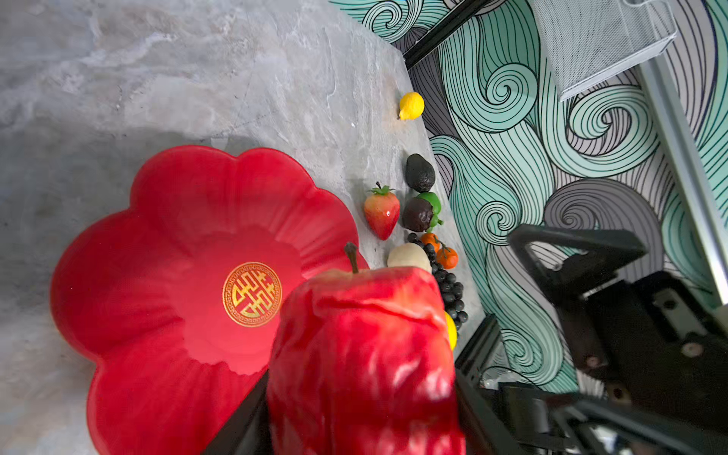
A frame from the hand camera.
> what's the real distance the strawberry located at (x=382, y=203) to the red flower-shaped fruit bowl located at (x=173, y=283)
I need it in mm. Roughly is fine.
270
> How wide is the strawberry located at (x=382, y=203) where the fingers would close on it? I need it in mm. Roughly is fine.
58
> How far away does the strawberry located at (x=382, y=203) sit from the point where this was shot? I need it in mm. Roughly is fine.
385
> Distance between the tiny orange located at (x=446, y=254) and the gold round emblem located at (x=251, y=289) please
I need it in mm. Roughly is fine.
388
